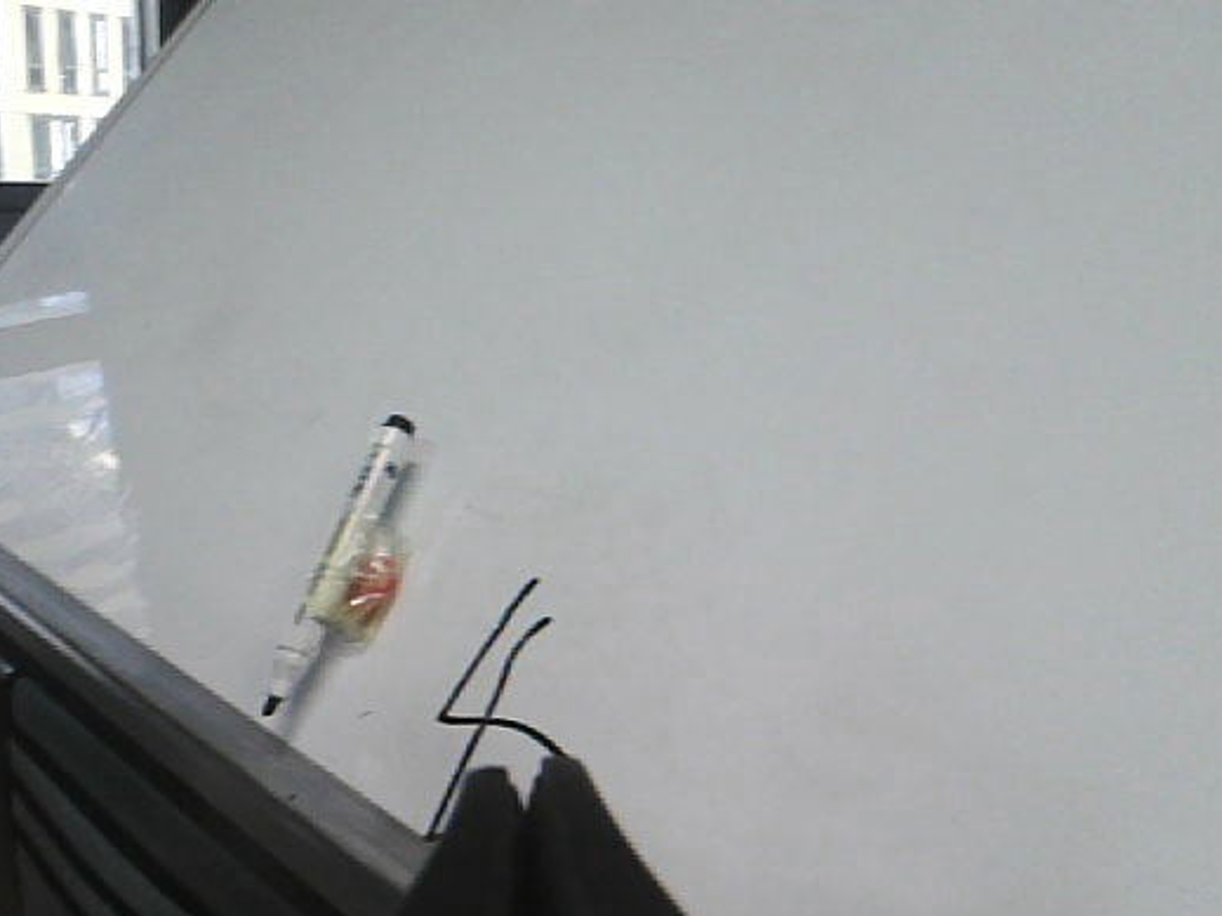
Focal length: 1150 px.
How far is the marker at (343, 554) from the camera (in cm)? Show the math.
Real size ≈ 13.1 cm
Opposite edges: (269, 714), (407, 419)
Apparent size = √((407 − 269)² + (714 − 419)²) = 326 px
Depth = focal length × real size / apparent size = 1150 × 13.1 / 326 = 46.2 cm
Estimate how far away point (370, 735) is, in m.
0.43
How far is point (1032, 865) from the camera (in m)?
0.28
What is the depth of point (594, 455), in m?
0.44
